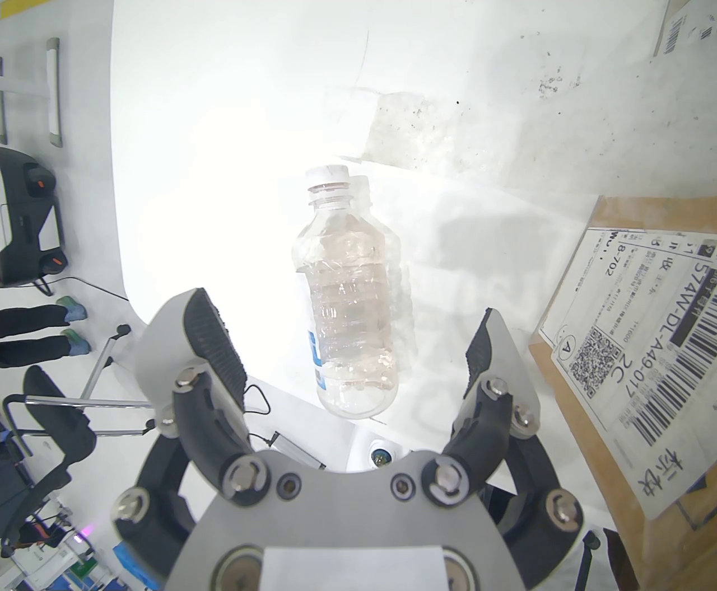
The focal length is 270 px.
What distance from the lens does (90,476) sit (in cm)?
215.3

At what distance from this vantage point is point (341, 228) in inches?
6.75

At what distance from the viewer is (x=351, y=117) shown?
193 millimetres

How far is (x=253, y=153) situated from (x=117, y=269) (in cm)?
147.7

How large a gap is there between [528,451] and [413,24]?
0.239 m

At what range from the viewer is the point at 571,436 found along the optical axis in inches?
8.41

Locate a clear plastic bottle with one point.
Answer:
(348, 314)

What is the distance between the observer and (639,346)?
9.5 centimetres

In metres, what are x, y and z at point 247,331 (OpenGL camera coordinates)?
(-0.113, -0.037, -0.296)

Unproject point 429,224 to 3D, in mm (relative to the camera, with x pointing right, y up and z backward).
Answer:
(59, 54, -198)

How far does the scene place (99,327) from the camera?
149.3 cm

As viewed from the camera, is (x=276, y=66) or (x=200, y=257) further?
(x=200, y=257)

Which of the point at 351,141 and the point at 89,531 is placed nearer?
the point at 351,141

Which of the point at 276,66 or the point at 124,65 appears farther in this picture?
the point at 124,65

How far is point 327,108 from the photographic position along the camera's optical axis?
19.6cm

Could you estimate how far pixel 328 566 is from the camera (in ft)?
0.166

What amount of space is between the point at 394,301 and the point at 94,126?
155.6cm

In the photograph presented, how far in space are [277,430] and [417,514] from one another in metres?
1.372
